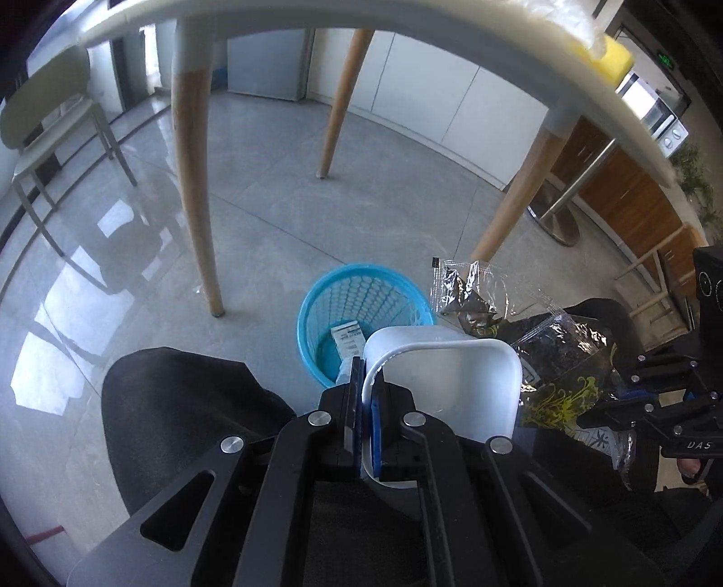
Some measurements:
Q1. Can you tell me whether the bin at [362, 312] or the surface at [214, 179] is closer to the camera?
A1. The bin at [362, 312].

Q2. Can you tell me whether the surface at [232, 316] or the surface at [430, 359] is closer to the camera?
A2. The surface at [430, 359].

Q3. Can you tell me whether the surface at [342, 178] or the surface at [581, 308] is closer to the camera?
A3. The surface at [581, 308].

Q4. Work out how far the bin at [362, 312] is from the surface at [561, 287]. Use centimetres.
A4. Around 99.9 cm.

